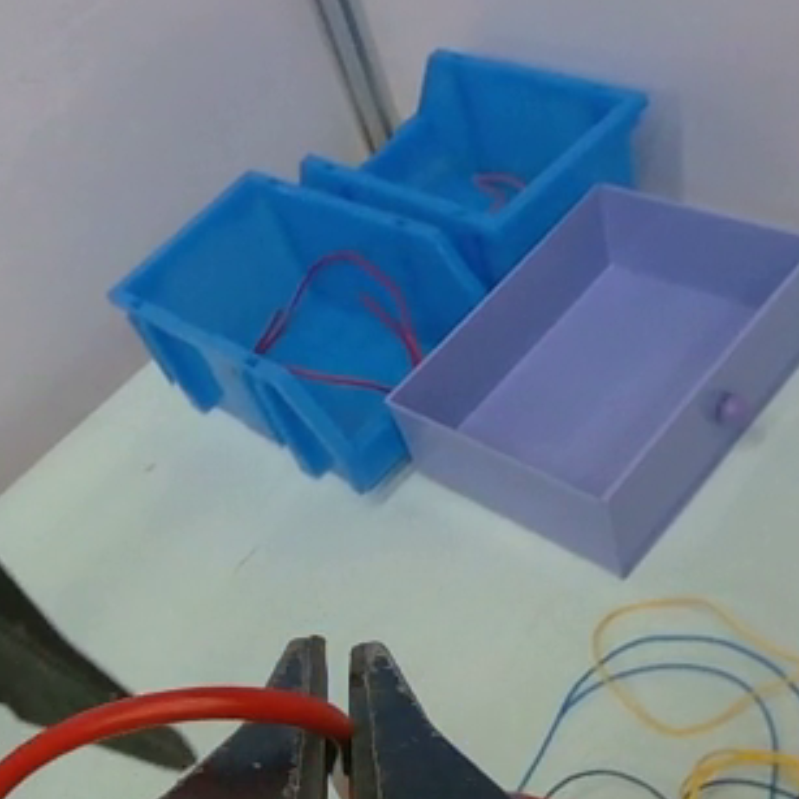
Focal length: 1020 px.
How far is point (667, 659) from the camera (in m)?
0.540
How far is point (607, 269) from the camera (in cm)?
72.5
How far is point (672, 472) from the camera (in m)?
0.566
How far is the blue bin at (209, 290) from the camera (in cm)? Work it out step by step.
Actual size ≈ 16.7 cm
Edges: (238, 416), (340, 199)
Apparent size = √((340 - 238)² + (416 - 199)²) = 240 px
Depth = focal length · actual size / apparent size = 1020 · 16.7 / 240 = 71.0 cm
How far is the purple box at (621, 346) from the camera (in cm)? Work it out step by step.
Actual size ≈ 23.5 cm
Edges: (492, 506), (726, 217)
Apparent size = √((726 - 492)² + (506 - 217)²) = 372 px
Depth = focal length · actual size / apparent size = 1020 · 23.5 / 372 = 64.4 cm
